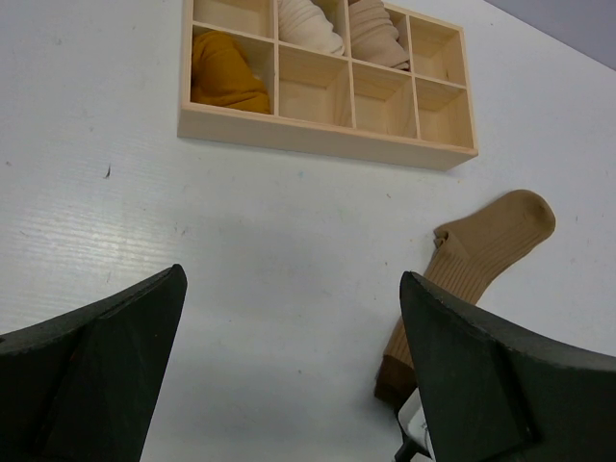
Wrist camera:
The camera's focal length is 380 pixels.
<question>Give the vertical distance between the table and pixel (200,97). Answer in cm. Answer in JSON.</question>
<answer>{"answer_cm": 3.6}</answer>
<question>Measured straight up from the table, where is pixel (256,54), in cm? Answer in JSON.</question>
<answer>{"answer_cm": 4.1}</answer>
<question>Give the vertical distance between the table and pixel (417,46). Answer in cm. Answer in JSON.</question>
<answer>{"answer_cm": 1.6}</answer>
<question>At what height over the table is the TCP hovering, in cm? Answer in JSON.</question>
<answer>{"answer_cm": 19.9}</answer>
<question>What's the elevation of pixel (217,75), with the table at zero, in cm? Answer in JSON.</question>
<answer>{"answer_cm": 4.9}</answer>
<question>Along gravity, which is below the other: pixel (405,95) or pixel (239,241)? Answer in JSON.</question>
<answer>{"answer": "pixel (239,241)"}</answer>
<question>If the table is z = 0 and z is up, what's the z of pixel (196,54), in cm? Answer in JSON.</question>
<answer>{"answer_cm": 4.8}</answer>
